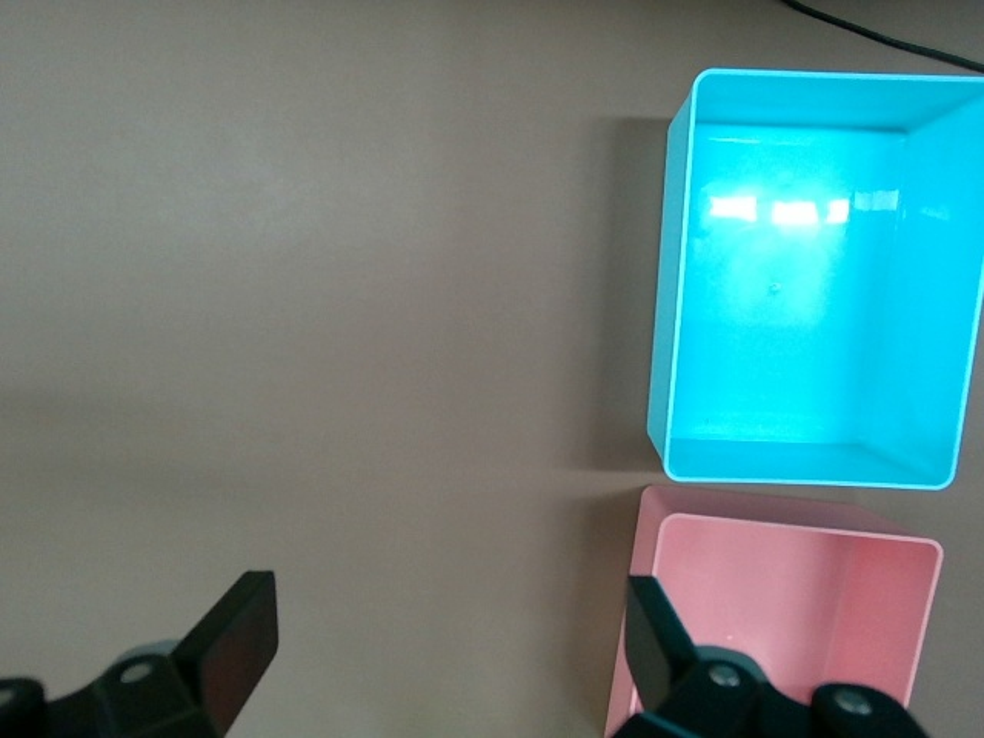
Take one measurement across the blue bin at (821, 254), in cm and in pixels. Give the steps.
Real size ≈ 31.5 cm
Opposite edges: (810, 483), (824, 73)
Apparent size = √((824 - 810)² + (483 - 73)²) = 410 px
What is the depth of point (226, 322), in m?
0.567
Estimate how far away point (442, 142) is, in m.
0.541
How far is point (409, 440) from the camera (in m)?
0.584
